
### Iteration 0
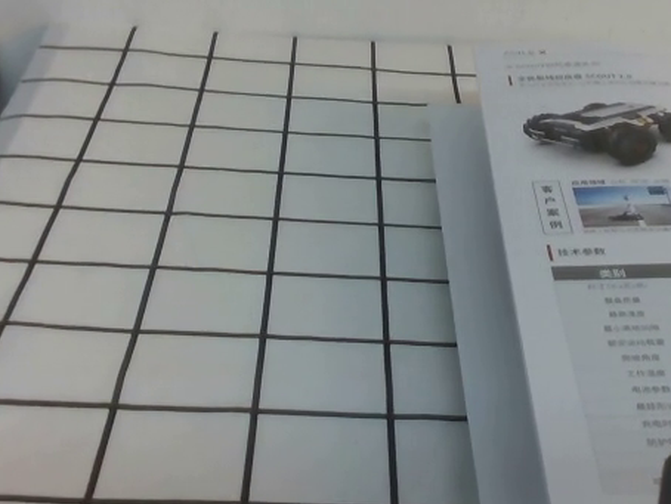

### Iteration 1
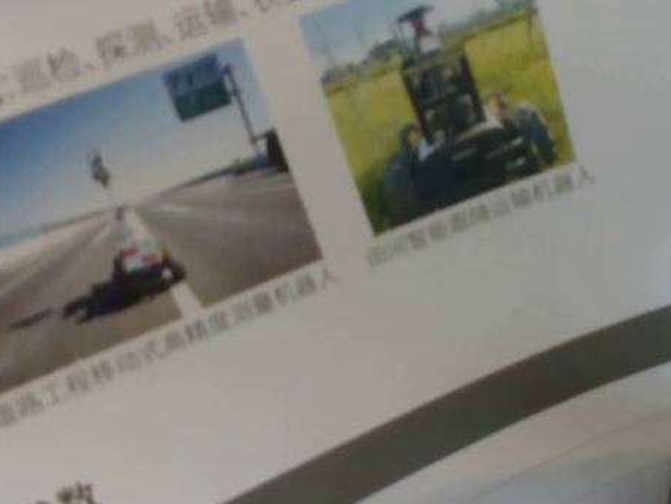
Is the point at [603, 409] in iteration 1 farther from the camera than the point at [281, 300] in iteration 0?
no

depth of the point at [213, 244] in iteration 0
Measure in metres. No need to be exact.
0.40 metres

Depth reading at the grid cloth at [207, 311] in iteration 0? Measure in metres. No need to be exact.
0.36 metres

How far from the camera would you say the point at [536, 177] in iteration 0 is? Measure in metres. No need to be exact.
0.36 metres

